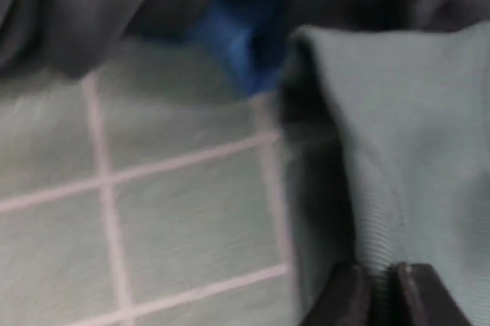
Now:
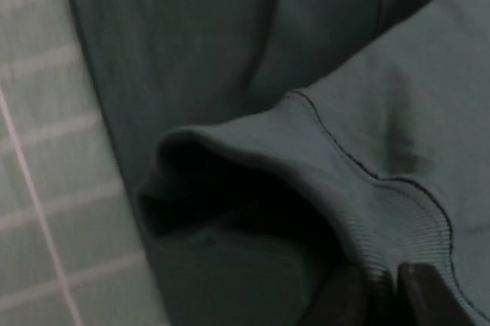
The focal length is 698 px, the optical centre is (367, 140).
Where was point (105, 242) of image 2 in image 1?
out of view
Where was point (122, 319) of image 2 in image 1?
out of view
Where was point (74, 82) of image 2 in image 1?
out of view
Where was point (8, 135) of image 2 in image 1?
out of view
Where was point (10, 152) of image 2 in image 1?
out of view
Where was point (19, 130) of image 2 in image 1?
out of view
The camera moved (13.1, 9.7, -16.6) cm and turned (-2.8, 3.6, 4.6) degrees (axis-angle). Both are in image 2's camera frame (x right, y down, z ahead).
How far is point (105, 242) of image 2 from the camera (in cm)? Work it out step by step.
Same point in image 1: out of view, so can't triangulate
Depth by eye ≈ 35.4 cm
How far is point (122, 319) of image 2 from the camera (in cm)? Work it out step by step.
Same point in image 1: out of view, so can't triangulate
Depth by eye ≈ 34.6 cm
